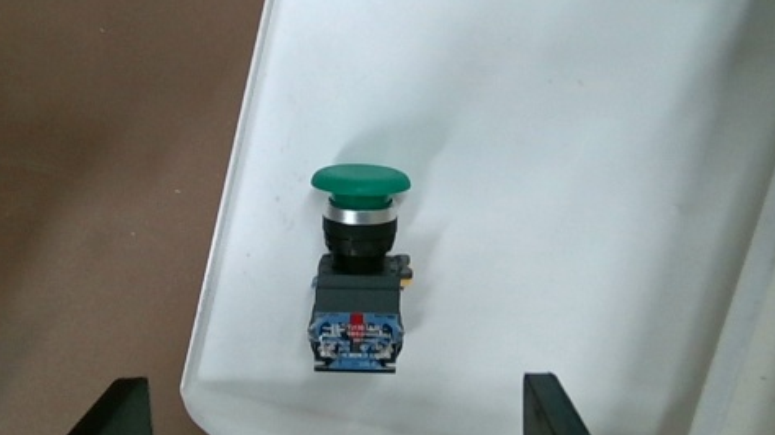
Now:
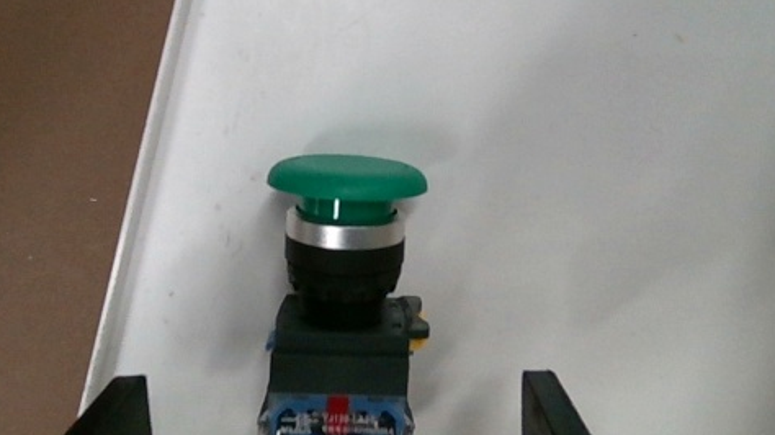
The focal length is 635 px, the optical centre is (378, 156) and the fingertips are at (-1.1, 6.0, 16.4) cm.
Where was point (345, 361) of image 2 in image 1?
[361, 293]
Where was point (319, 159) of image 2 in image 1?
[343, 168]
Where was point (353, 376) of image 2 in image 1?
[366, 302]
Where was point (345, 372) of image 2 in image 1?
[361, 299]
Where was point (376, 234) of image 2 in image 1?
[379, 215]
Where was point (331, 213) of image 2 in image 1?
[350, 202]
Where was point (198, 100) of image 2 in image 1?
[264, 130]
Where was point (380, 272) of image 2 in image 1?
[382, 238]
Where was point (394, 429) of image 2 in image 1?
[392, 334]
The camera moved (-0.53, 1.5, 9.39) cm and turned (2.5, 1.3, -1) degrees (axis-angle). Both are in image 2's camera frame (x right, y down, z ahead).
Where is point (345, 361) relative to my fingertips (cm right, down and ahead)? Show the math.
Same point in image 1: (361, 293)
Lens distortion: small
With the camera's turn undone = (361, 293) rotated by (-2.5, -1.3, 1) degrees = (344, 322)
Shift in y = 322 − 361 = -39 px
Pixels from centre = 322 − 156 = 166 px
Depth = (focal length × move down − pixels from centre × move ahead) / shift = (635 × 1.5 − 166 × 9.39) / (-39) = (952.5 − 1558.74) / (-39) = -606.24 / (-39) = 15.5 cm
Right of the camera = (x − centre x) × depth / focal length = (345 − 378) × 15.5 / 635 = -0.8 cm
Down from the camera = (y − centre y) × depth / focal length = (361 − 156) × 15.5 / 635 = 5.0 cm
Offset = (right, down, depth) − fingertips = (-0.8, 5.0, 15.5) − (-1.1, 6.0, 16.4) = (0.3, -1.0, -0.9) cm
Would the fingertips close on that exact spot? yes
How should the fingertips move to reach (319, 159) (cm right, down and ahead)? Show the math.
Same point in image 1: (343, 168)
Lens distortion: small
With the camera's turn undone = (343, 168) rotated by (-2.5, -1.3, 1) degrees = (328, 195)
Shift in y = 195 − 159 = 36 px
Pixels from centre = 195 − 156 = 39 px
Depth = (focal length × move down − pixels from centre × move ahead) / shift = (635 × 1.5 − 39 × 9.39) / 36 = (952.5 − 366.21) / 36 = 586.29 / 36 = 16.3 cm
Right of the camera = (x − centre x) × depth / focal length = (319 − 378) × 16.3 / 635 = -1.5 cm
Down from the camera = (y − centre y) × depth / focal length = (159 − 156) × 16.3 / 635 = 0.1 cm
Offset = (right, down, depth) − fingertips = (-1.5, 0.1, 16.3) − (-1.1, 6.0, 16.4) = (-0.4, -5.9, -0.1) cm
Would the fingertips close on that exact spot? no
